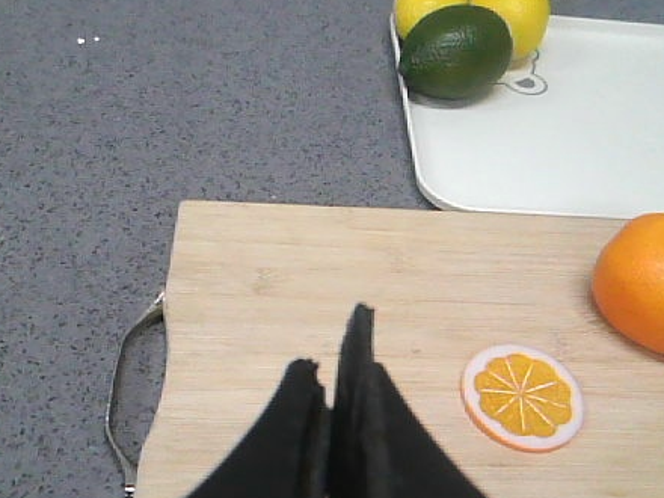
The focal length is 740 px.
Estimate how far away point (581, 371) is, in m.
0.37
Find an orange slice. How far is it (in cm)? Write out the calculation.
Pixel: (521, 396)
Opposite edges: (464, 397), (581, 397)
Span in pixels = 581 − 464 = 117 px
Physical span ≈ 5.8 cm
Distance = focal length × physical span / span in pixels = 740 × 5.8 / 117 = 36.7 cm
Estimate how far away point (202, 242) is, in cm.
39.8
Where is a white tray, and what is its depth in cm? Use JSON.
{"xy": [633, 119], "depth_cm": 56.1}
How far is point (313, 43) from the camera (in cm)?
59.3
